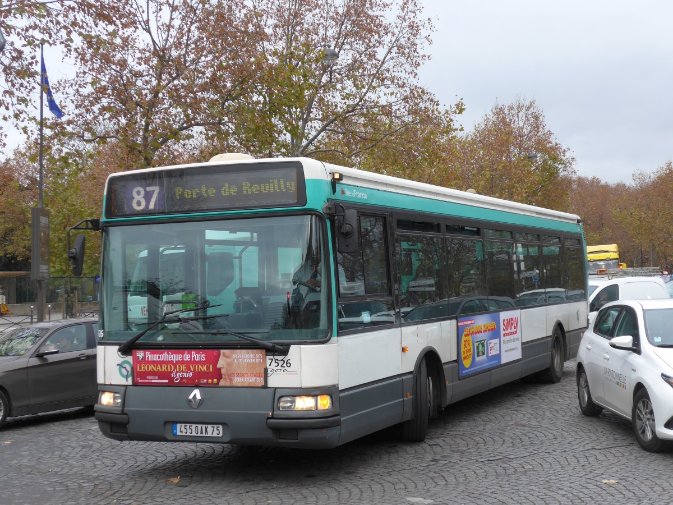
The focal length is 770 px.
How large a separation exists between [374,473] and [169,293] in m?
2.58

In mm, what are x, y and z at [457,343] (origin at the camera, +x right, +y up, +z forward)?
(1522, -1148, 9758)

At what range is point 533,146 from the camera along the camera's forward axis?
49.2m

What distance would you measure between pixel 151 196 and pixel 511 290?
252 inches

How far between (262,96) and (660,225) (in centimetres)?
6136

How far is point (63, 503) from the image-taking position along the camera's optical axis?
6523 millimetres

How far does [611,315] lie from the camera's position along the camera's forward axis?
9.58 m

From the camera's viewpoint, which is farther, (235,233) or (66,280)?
(66,280)

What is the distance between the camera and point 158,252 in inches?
283

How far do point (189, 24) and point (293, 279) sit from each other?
52.9 ft

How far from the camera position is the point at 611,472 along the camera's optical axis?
23.4 feet

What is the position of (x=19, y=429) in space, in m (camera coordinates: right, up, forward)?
(-4.53, -2.53, 11.06)

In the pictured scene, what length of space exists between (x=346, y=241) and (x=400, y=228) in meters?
2.00

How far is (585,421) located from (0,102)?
1384 cm

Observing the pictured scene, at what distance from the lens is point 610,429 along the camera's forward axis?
9.23 metres

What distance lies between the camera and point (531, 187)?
44312mm

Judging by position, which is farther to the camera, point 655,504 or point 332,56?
point 332,56

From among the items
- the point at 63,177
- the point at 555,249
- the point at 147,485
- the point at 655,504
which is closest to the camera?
the point at 655,504

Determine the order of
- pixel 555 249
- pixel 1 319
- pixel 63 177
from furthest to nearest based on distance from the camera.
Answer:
pixel 1 319 → pixel 63 177 → pixel 555 249

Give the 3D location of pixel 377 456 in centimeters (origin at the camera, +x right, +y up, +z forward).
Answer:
(43, -215, 816)

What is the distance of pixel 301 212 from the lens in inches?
270

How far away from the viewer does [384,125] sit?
26.8 m
